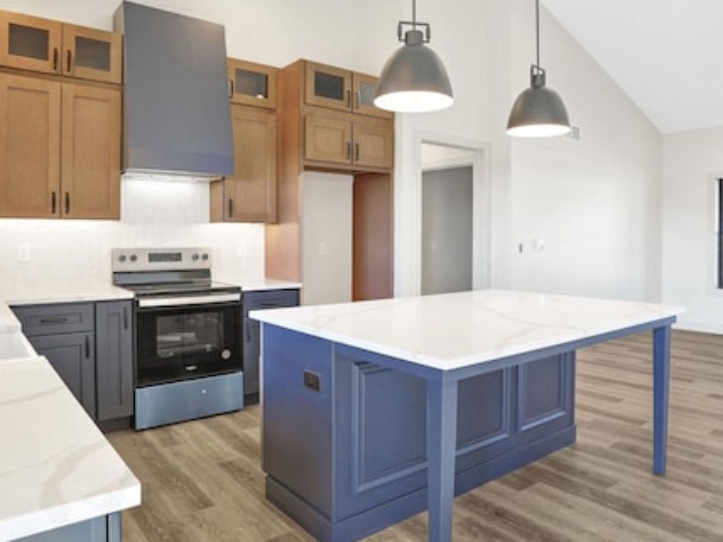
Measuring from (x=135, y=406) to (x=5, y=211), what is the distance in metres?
1.39

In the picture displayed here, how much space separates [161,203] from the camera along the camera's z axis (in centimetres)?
411

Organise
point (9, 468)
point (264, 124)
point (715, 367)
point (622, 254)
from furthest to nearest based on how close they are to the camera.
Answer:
point (622, 254), point (715, 367), point (264, 124), point (9, 468)

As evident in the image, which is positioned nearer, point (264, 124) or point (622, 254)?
point (264, 124)

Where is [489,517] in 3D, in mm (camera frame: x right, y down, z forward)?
(560, 1076, 2525)

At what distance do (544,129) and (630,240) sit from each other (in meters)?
4.63

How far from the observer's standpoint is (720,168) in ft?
22.9

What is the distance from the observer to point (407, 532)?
2.39 metres

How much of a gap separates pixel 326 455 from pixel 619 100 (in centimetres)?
632

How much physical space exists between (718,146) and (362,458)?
6.89 m

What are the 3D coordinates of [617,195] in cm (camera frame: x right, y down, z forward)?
(313, -93, 679)

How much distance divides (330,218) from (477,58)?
7.23ft

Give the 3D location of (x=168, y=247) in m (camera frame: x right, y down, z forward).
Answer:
(-1.42, -0.18, 4.14)

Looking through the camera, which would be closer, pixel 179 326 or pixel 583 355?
pixel 179 326

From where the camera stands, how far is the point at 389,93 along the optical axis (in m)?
2.47

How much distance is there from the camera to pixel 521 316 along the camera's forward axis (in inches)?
99.2

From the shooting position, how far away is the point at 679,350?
6.09 metres

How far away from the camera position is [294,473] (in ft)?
8.01

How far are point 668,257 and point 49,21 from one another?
7.39 m

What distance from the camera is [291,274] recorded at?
433 cm

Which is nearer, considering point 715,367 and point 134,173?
point 134,173

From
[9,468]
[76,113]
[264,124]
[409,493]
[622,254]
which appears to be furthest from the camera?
[622,254]

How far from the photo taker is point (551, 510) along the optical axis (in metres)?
2.59
